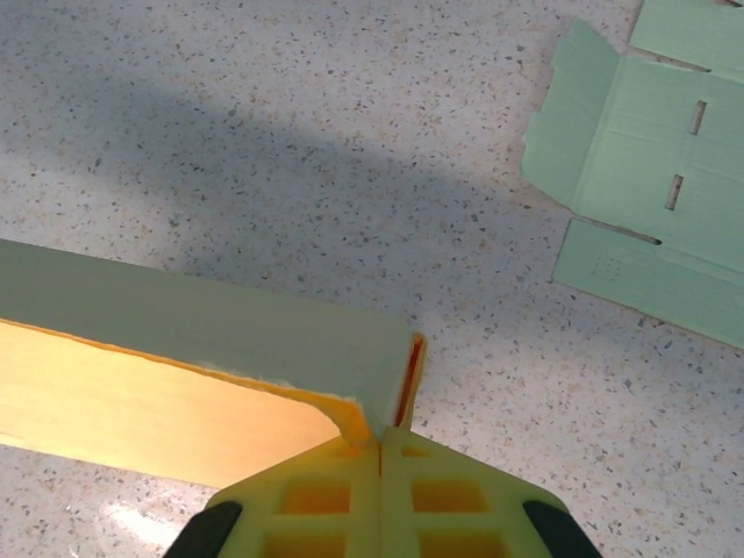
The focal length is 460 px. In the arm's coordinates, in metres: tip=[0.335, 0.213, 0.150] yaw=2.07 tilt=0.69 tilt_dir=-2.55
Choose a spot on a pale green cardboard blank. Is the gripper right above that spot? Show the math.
Pale green cardboard blank: pixel (610, 138)
Where the gripper would land: (400, 415)
Offset right in the image ≈ 0.116 m
Offset up in the image ≈ 0.142 m
Image right, in the arm's axes = (cos(yaw), sin(yaw)) = (cos(2.07), sin(2.07)) = (-0.479, 0.878)
Image up, in the arm's axes = (-sin(yaw), cos(yaw)) = (-0.878, -0.479)
Move = offset right · image right + offset up · image up = 0.116 · (-0.479, 0.878) + 0.142 · (-0.878, -0.479) = (-0.180, 0.034) m
Goal = tip + move = (0.335, 0.213) + (-0.180, 0.034) = (0.155, 0.247) m
Length of the move = √((-0.180)² + 0.034²) = 0.183 m
Lined up (within 0.02 m)? 0.183 ≥ 0.02, so no
